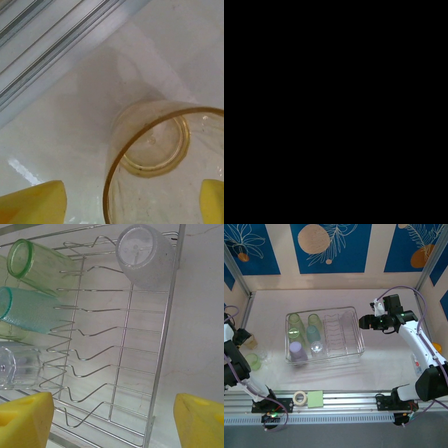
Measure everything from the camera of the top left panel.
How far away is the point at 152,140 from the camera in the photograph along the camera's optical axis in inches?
6.43

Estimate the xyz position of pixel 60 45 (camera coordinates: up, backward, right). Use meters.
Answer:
(0.046, -0.159, -0.036)

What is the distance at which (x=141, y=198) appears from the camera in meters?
0.172

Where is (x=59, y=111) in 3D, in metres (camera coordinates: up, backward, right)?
(0.000, -0.156, -0.035)

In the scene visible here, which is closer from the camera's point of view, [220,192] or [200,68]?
[220,192]

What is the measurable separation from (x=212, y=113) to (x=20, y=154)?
0.140m

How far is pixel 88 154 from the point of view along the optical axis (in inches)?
6.44

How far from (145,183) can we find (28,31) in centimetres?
13.8

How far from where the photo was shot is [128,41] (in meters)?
0.150

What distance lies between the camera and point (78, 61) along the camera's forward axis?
0.498 feet

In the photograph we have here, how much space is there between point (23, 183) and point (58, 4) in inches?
5.06

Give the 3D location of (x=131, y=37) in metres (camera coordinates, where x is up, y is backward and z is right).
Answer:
(0.050, -0.150, 0.013)

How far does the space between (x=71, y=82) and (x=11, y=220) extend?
10.1cm

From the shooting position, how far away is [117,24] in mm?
152

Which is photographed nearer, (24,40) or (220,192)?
(220,192)

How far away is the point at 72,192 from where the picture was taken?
0.552 feet

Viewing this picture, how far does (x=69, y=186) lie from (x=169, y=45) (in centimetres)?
12.2

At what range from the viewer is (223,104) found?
0.163m

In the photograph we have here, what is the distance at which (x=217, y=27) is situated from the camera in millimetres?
152

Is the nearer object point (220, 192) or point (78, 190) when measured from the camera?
point (220, 192)

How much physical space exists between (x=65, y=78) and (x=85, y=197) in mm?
88
